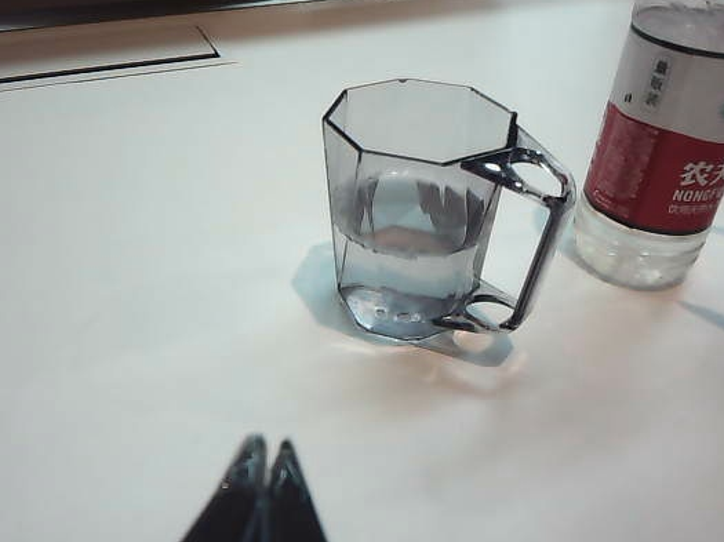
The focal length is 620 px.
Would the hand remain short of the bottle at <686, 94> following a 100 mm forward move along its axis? yep
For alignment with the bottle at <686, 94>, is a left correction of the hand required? nope
